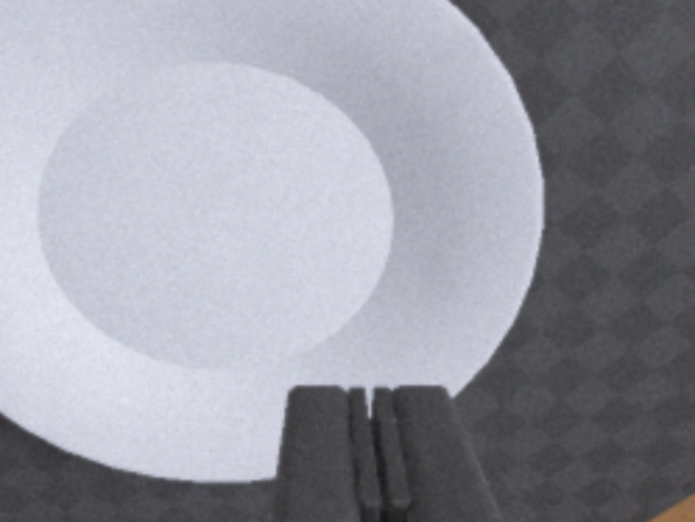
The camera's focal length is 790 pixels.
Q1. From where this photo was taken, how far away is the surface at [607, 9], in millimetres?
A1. 247mm

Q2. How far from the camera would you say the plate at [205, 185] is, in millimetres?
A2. 259mm

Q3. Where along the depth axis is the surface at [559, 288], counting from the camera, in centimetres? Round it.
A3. 30cm

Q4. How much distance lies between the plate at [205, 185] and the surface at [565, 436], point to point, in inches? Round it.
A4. 8in

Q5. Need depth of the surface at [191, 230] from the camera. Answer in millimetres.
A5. 268mm

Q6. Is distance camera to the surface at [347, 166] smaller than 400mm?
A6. yep

